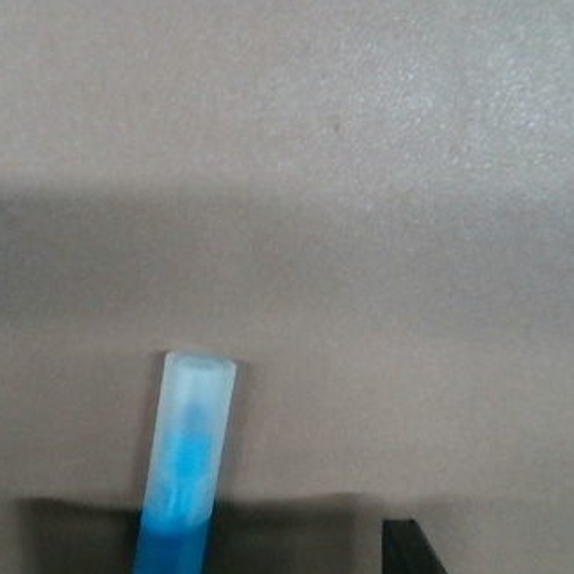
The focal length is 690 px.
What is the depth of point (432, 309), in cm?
15.0
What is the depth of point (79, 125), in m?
0.147
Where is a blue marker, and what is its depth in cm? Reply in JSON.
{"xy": [182, 539], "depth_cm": 14.9}
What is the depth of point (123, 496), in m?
0.158
